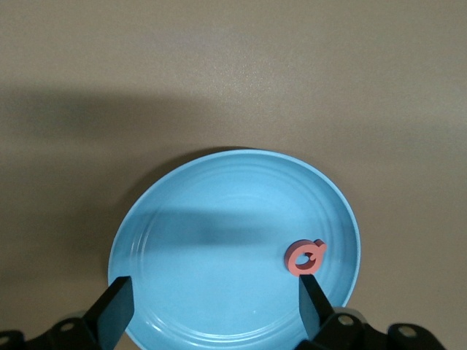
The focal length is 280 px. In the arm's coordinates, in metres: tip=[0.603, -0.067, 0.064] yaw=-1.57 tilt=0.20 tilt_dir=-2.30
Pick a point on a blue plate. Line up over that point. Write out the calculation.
Blue plate: at (201, 243)
Going straight down, the gripper lands at: (208, 230)
Offset right in the image ~ -0.005 m
Offset up in the image ~ -0.011 m
Image right, in the arm's axes = (cos(yaw), sin(yaw)) = (cos(-1.57), sin(-1.57)) = (0.001, -1.000)
Image up, in the arm's axes = (-sin(yaw), cos(yaw)) = (1.000, 0.001)
Move = offset right * image right + offset up * image up = -0.005 * (0.001, -1.000) + (-0.011) * (1.000, 0.001) = (-0.011, 0.005) m
Goal = tip + move = (0.603, -0.067) + (-0.011, 0.005) = (0.592, -0.062) m
Length of the move = sqrt((-0.011)**2 + 0.005**2) = 0.012 m
Lined up already (within 0.02 m)? 0.012 < 0.02, so yes
